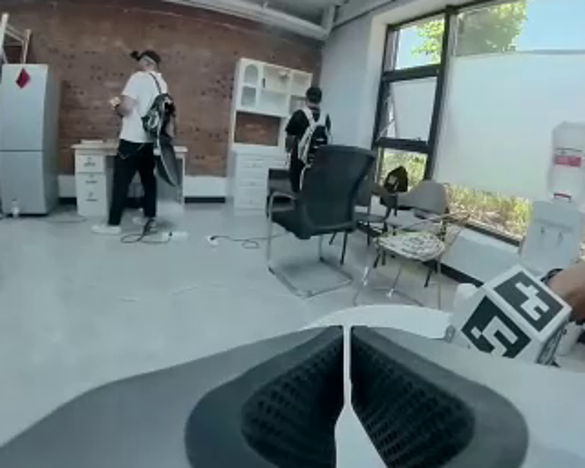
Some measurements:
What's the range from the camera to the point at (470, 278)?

~1.92 m

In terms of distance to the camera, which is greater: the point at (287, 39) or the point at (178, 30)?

the point at (287, 39)

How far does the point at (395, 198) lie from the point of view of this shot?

~2.25 m

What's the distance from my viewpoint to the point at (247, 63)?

~2.95 m

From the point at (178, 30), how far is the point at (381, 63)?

~2.49 m

